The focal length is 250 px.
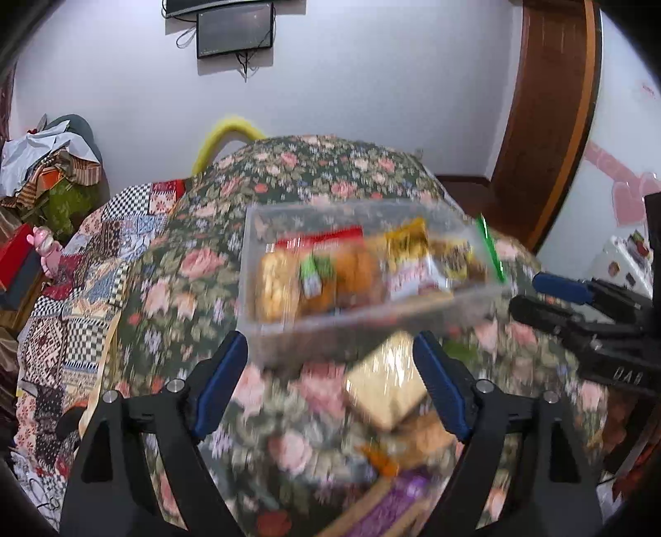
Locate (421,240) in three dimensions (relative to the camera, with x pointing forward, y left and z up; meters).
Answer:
(0.225, -0.083, 0.025)

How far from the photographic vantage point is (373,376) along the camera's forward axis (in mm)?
181

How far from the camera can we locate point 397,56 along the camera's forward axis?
1.123m

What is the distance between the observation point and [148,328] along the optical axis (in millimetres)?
235

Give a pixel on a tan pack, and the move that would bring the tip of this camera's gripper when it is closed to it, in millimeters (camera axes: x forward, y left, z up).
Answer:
(383, 384), offset (47, -40, -55)

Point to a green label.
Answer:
(310, 274)

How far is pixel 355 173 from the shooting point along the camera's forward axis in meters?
0.610

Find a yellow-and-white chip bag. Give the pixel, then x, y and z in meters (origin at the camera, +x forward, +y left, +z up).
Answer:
(408, 256), at (0.227, -0.071, 0.010)

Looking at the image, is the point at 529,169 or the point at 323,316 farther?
the point at 529,169

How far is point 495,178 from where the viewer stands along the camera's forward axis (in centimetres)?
183.0

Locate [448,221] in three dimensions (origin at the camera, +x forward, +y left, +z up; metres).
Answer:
(0.313, -0.158, 0.061)

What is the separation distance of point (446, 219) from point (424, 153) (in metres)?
1.692

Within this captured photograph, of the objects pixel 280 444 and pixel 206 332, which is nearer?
pixel 280 444

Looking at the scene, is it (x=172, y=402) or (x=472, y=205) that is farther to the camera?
(x=472, y=205)

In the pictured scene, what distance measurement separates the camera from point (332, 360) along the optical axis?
226 mm

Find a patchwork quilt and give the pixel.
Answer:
[83,289]

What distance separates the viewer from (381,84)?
4.108 feet

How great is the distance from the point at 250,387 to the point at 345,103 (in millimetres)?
1557

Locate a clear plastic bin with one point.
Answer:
(256, 231)

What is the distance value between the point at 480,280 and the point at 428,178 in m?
0.484

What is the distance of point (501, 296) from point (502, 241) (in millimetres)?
146

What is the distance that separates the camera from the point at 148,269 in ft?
0.988
